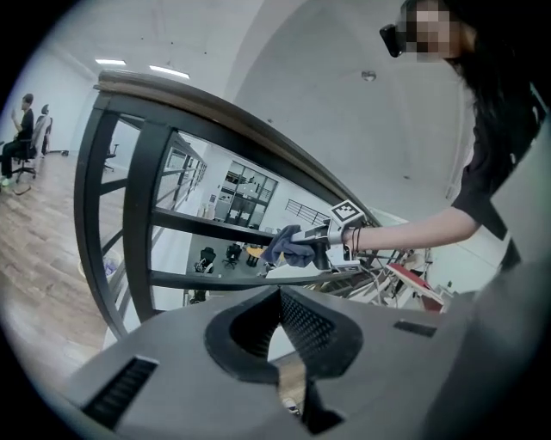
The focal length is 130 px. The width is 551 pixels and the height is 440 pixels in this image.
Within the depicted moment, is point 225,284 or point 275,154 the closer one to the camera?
point 275,154

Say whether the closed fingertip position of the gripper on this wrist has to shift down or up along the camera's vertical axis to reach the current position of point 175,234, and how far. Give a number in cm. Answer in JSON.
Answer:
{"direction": "down", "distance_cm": 9.0}

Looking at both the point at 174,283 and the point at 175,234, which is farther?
the point at 175,234

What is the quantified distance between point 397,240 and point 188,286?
0.531 meters

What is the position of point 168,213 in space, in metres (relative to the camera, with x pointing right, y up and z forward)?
(-0.226, 0.017, 0.222)

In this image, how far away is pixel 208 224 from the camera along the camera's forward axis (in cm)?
26.8

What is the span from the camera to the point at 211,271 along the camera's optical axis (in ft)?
13.079

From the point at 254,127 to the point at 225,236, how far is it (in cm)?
24.7

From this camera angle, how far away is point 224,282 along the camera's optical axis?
0.359 m

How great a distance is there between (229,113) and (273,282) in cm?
51.5

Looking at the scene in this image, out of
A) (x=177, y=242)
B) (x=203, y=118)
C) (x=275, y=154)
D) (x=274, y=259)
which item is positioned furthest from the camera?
(x=177, y=242)

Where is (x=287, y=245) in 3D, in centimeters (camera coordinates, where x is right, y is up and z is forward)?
(2.4, -6.2, 33.6)

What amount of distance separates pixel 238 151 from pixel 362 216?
313 mm

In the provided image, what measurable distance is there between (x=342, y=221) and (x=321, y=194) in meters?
0.133

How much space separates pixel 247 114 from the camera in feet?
0.672

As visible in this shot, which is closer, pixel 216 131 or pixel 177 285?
pixel 216 131

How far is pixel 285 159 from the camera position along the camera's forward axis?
0.923 feet

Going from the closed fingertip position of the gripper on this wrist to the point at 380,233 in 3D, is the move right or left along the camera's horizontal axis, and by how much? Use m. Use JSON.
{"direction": "right", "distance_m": 0.222}

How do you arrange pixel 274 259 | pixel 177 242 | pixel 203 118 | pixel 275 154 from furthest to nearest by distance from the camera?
1. pixel 177 242
2. pixel 274 259
3. pixel 275 154
4. pixel 203 118

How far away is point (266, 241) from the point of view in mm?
365

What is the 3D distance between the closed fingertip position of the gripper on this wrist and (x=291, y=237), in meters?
0.257

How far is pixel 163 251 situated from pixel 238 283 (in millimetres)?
1074

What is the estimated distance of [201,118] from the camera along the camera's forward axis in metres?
0.174

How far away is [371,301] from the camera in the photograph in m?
1.680

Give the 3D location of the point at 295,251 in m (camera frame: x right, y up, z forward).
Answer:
(0.045, -0.076, 0.324)

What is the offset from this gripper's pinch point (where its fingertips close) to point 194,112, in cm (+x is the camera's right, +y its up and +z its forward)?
(-15.2, 24.3, 5.1)

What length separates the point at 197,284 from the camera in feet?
1.022
